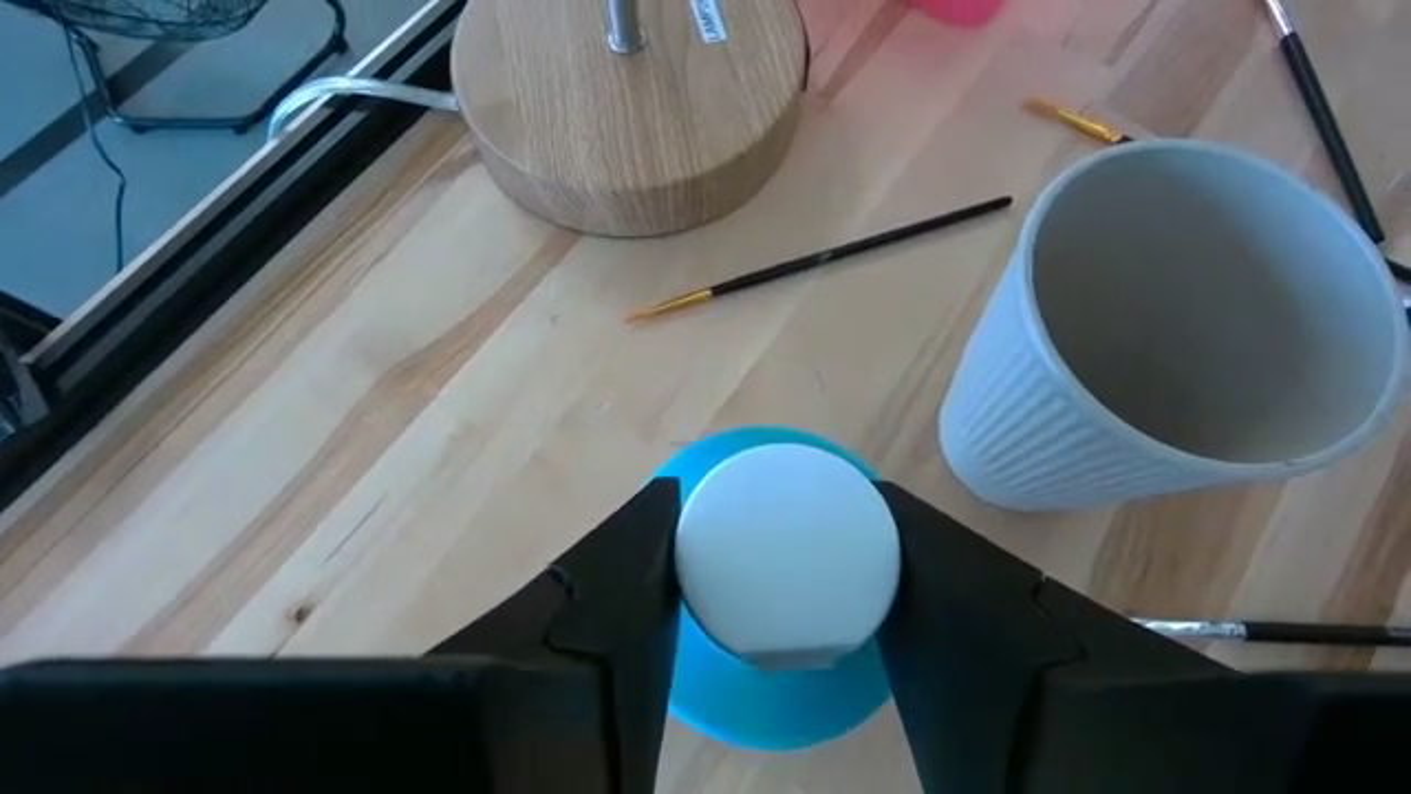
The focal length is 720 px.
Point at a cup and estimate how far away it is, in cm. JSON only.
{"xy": [1180, 331], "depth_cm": 20.7}
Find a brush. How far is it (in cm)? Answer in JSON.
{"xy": [827, 256], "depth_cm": 28.2}
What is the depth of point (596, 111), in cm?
26.8
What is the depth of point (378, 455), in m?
0.258
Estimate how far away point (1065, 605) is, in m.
0.067
